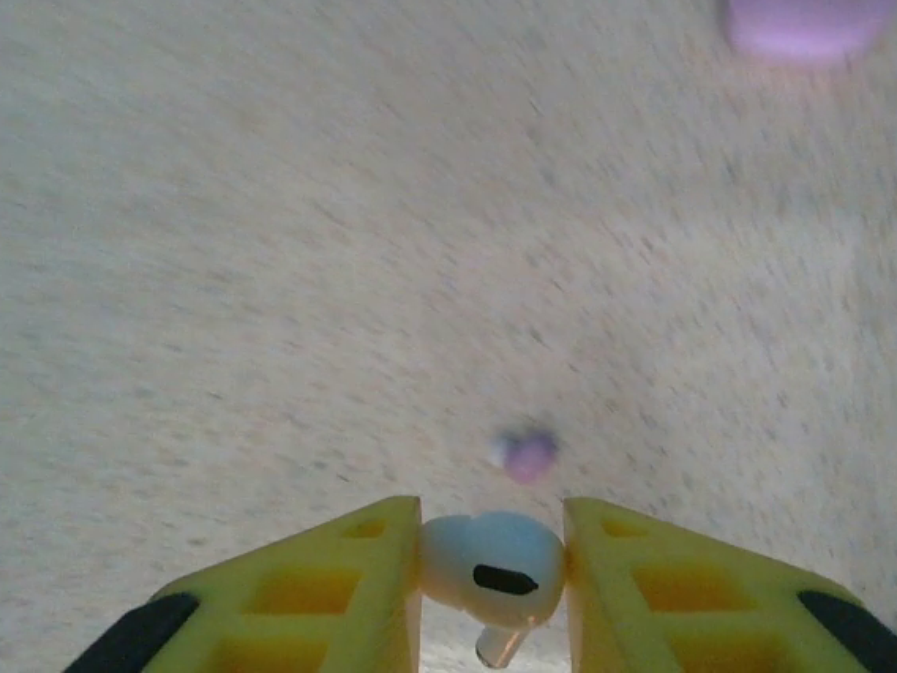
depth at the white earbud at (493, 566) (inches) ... 3.3
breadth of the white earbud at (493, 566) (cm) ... 2.0
